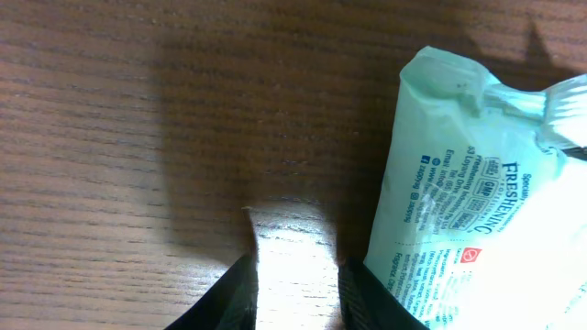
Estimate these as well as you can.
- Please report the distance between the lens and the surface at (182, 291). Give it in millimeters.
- about 98 millimetres
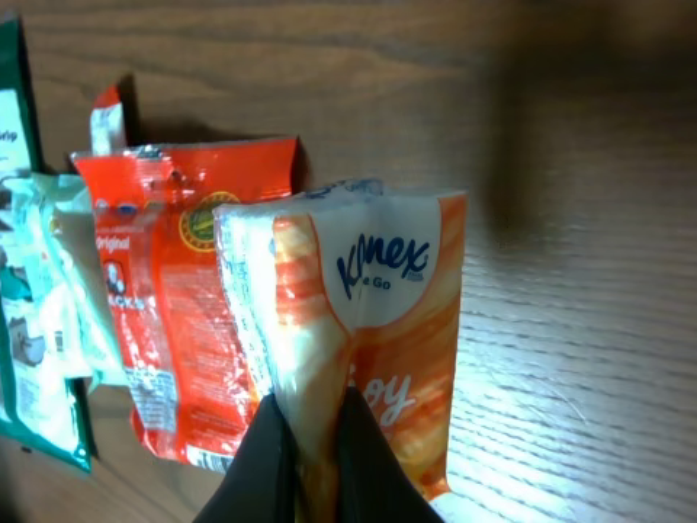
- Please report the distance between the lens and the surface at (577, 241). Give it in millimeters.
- about 157 millimetres
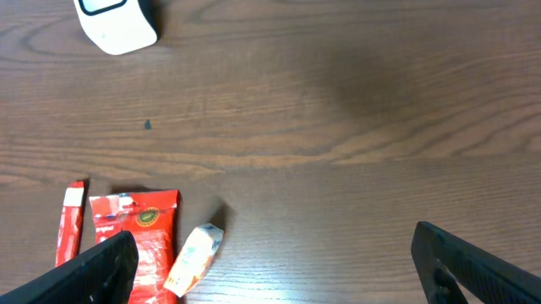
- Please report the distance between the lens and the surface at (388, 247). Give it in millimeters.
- about 319 millimetres
